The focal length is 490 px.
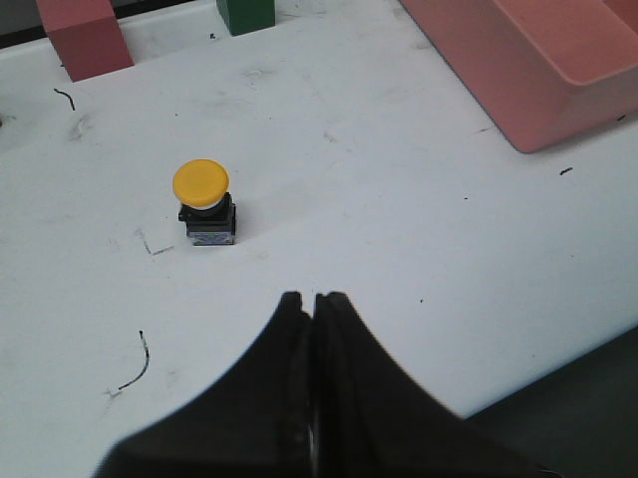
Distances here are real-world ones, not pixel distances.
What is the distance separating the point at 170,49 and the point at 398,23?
0.791 feet

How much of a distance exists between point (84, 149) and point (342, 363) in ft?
1.359

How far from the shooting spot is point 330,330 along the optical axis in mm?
104

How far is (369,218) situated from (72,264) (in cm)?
23.8

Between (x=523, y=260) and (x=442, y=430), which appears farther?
(x=523, y=260)

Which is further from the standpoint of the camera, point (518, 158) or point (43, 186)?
point (518, 158)

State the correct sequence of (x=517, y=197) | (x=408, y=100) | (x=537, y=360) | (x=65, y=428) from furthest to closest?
(x=408, y=100) → (x=517, y=197) → (x=537, y=360) → (x=65, y=428)

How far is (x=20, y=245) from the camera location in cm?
38.6

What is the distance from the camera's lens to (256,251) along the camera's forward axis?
0.394 metres

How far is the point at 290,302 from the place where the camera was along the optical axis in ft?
0.382

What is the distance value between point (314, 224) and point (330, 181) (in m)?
0.046

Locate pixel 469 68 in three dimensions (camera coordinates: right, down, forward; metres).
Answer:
(0.143, -0.142, 0.470)

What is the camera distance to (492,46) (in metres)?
0.425

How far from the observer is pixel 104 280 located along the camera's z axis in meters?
0.375

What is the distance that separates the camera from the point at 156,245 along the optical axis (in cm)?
39.1

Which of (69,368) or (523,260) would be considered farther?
(523,260)

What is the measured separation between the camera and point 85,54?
45.1 cm

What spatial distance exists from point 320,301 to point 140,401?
0.876 ft

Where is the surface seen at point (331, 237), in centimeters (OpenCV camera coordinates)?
(1.0, 1.7, 40.3)

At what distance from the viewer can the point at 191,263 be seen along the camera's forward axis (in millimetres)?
385

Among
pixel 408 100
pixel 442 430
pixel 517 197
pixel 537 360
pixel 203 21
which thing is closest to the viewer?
pixel 442 430

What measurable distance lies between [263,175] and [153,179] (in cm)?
9.4

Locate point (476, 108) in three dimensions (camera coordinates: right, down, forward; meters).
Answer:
(0.152, -0.106, 0.478)
